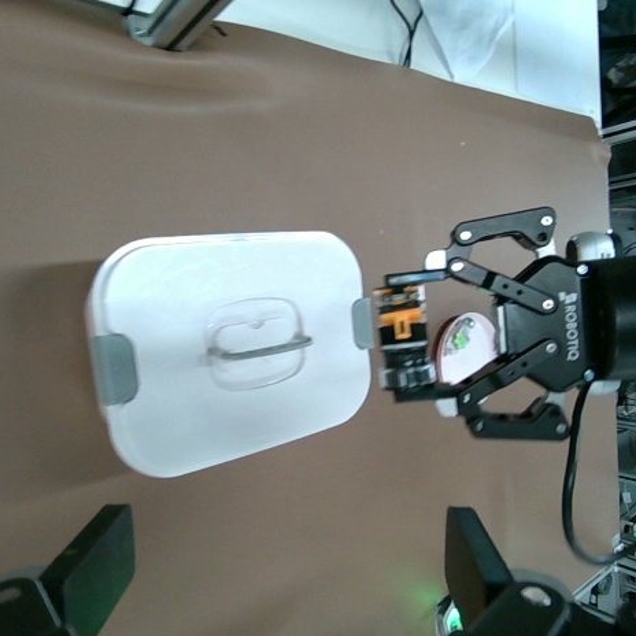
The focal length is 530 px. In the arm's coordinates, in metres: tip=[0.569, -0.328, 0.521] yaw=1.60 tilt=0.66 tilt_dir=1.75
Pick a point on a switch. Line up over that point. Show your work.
Switch: at (403, 331)
Spot straight below the gripper: (24, 400)
Error right in the picture ≈ 0.134 m
Error up in the picture ≈ 0.063 m
Picture right, in the arm's axes = (cos(yaw), sin(yaw)) = (cos(1.60), sin(1.60)) = (-0.029, 1.000)
Picture up, in the arm's axes = (-sin(yaw), cos(yaw)) = (-1.000, -0.029)
Move = error right × picture right + error up × picture up = 0.134 × (-0.029, 1.000) + 0.063 × (-1.000, -0.029) = (-0.067, 0.132) m
Target = tip + move = (0.569, -0.328) + (-0.067, 0.132) = (0.502, -0.196) m
Distance to move = √((-0.067)² + 0.132²) = 0.148 m
Lined up already (within 0.02 m)? 0.148 ≥ 0.02, so no
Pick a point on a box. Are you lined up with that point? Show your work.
Box: at (229, 351)
Spot straight below the gripper: (24, 400)
Error right in the picture ≈ 0.170 m
Error up in the picture ≈ 0.048 m
Picture right, in the arm's axes = (cos(yaw), sin(yaw)) = (cos(1.60), sin(1.60)) = (-0.029, 1.000)
Picture up, in the arm's axes = (-sin(yaw), cos(yaw)) = (-1.000, -0.029)
Move = error right × picture right + error up × picture up = 0.170 × (-0.029, 1.000) + 0.048 × (-1.000, -0.029) = (-0.053, 0.169) m
Target = tip + move = (0.569, -0.328) + (-0.053, 0.169) = (0.516, -0.159) m
Distance to move = √((-0.053)² + 0.169²) = 0.177 m
Lined up (within 0.02 m)? 0.177 ≥ 0.02, so no
